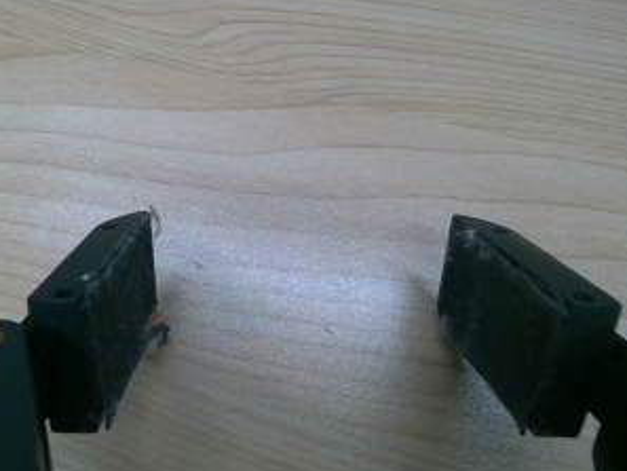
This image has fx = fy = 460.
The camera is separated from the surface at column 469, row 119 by 5 inches.
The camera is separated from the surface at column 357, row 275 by 4 inches.
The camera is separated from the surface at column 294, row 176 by 5 inches.
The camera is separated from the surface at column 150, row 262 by 3 inches.
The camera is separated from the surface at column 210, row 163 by 5 inches.
